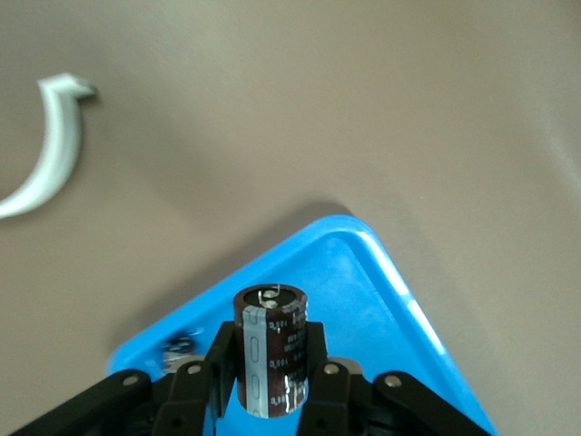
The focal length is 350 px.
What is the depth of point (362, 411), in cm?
10.6
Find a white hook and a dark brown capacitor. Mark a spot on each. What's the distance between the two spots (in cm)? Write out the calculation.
White hook: at (49, 146), depth ≈ 26.9 cm
Dark brown capacitor: at (270, 350), depth ≈ 12.8 cm
Difference in the image plane ≈ 20.8 cm
Depth difference = 26.9 - 12.8 = 14.1 cm
Straight-line distance = sqrt(difference in the image plane^2 + depth difference^2) = sqrt(20.8^2 + 14.1^2) = 25.1 cm
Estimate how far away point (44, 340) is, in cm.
32.1
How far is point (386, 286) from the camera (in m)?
0.303
